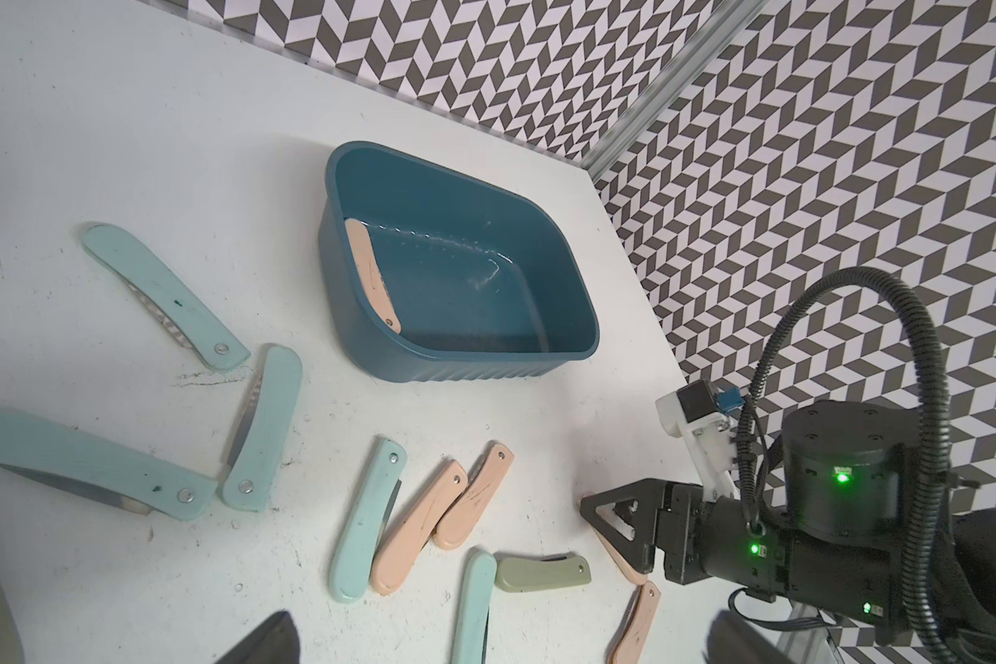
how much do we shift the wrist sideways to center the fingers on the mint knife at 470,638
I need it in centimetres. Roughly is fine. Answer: 1 centimetre left
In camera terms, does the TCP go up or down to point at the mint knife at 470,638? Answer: Down
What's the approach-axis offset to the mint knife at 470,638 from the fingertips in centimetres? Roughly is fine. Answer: 11 centimetres
